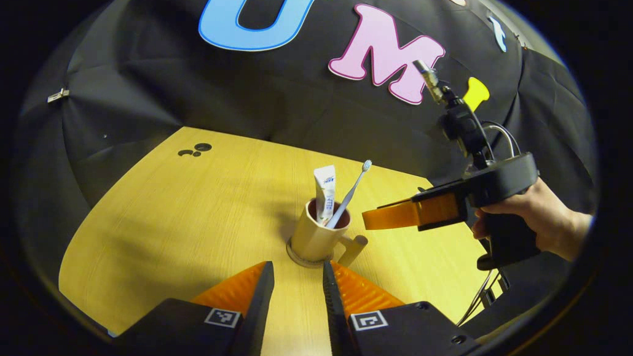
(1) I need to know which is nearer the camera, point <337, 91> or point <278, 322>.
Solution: point <278, 322>
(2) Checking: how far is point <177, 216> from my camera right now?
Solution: about 284 mm
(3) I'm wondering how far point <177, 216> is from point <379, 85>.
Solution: about 656 mm
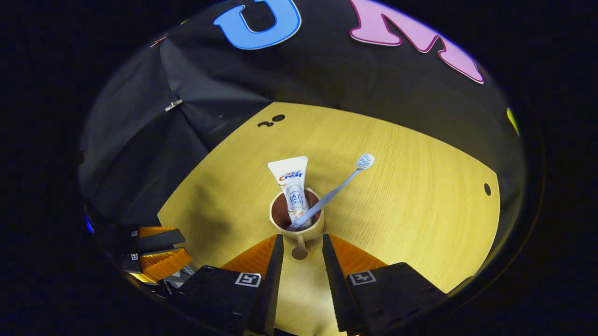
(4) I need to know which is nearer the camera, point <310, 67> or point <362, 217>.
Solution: point <362, 217>
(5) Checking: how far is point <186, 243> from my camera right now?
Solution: about 283 mm
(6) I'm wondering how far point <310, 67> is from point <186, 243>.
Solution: about 705 mm
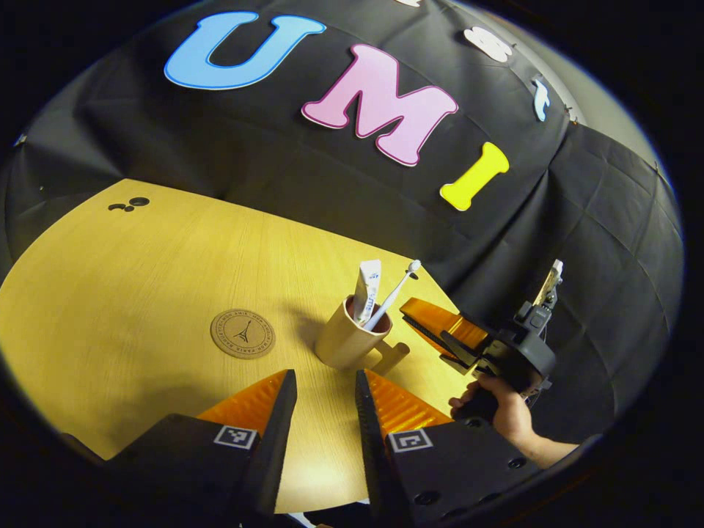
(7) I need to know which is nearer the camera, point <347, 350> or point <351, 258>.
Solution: point <347, 350>
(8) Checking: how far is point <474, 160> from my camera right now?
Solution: about 622 mm
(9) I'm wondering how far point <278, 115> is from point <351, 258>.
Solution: about 465 mm
